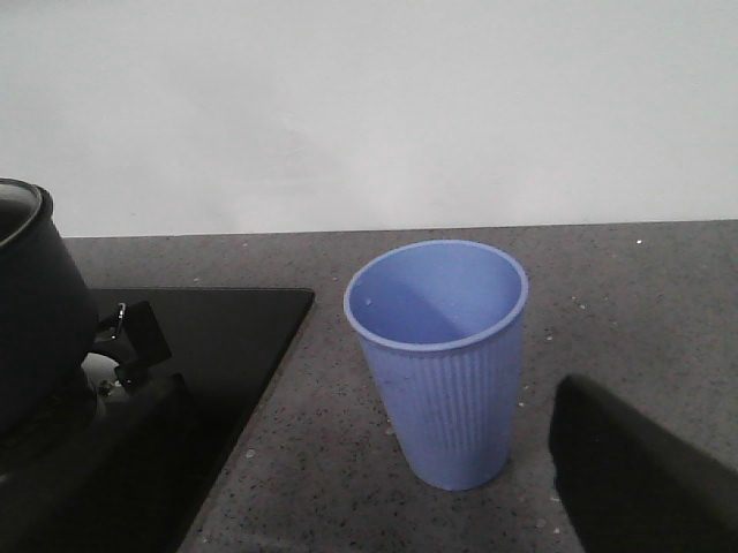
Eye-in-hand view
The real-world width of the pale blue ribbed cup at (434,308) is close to 3 in.
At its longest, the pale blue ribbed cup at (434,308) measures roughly 5 in.
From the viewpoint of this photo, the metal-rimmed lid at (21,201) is 13 in away.
